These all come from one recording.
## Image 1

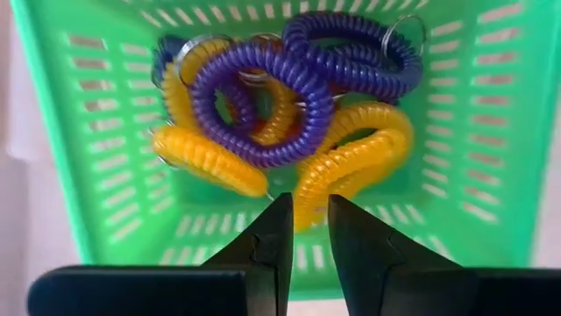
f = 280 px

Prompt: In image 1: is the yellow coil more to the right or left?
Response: left

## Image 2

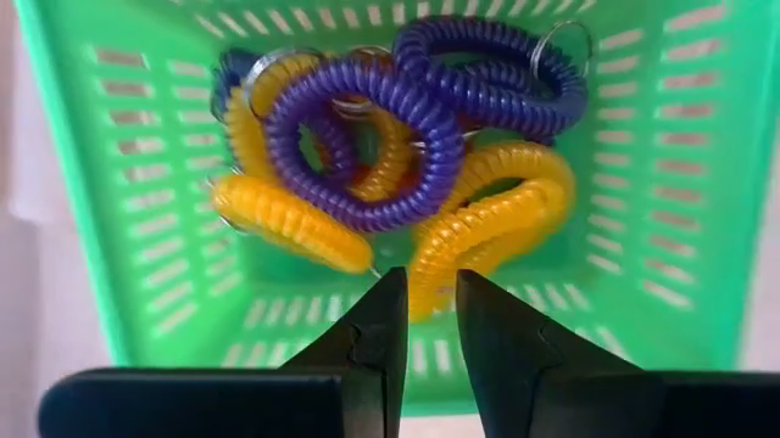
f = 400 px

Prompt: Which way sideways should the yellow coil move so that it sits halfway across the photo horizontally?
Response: right

